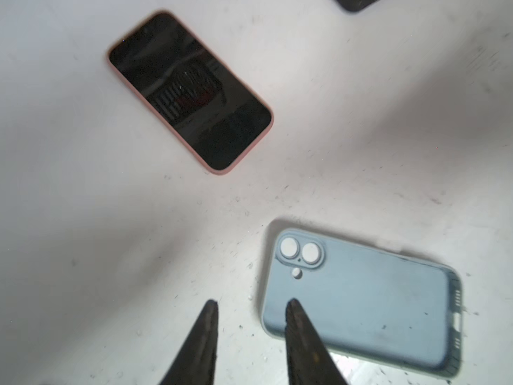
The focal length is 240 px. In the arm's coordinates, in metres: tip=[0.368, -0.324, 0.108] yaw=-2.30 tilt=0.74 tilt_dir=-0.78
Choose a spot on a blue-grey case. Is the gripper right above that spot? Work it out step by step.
Blue-grey case: pixel (379, 301)
Where the gripper would land: (242, 281)
Error right in the image ≈ 0.107 m
Error up in the image ≈ -0.015 m
Image right, in the arm's axes = (cos(yaw), sin(yaw)) = (cos(-2.30), sin(-2.30)) = (-0.666, -0.746)
Image up, in the arm's axes = (-sin(yaw), cos(yaw)) = (0.746, -0.666)
Move = error right × image right + error up × image up = 0.107 × (-0.666, -0.746) + (-0.015) × (0.746, -0.666) = (-0.082, -0.070) m
New position = tip + move = (0.368, -0.324) + (-0.082, -0.070) = (0.286, -0.394) m
Distance to move = √((-0.082)² + (-0.070)²) = 0.108 m
Lined up (within 0.02 m)? 0.108 ≥ 0.02, so no
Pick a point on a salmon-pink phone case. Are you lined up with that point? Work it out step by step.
Salmon-pink phone case: pixel (160, 11)
Where the gripper would land: (242, 281)
Error right in the image ≈ -0.078 m
Error up in the image ≈ 0.221 m
Image right, in the arm's axes = (cos(yaw), sin(yaw)) = (cos(-2.30), sin(-2.30)) = (-0.666, -0.746)
Image up, in the arm's axes = (-sin(yaw), cos(yaw)) = (0.746, -0.666)
Move = error right × image right + error up × image up = -0.078 × (-0.666, -0.746) + 0.221 × (0.746, -0.666) = (0.217, -0.089) m
New position = tip + move = (0.368, -0.324) + (0.217, -0.089) = (0.585, -0.413) m
Distance to move = √(0.217² + (-0.089)²) = 0.235 m
Lined up (within 0.02 m)? 0.235 ≥ 0.02, so no
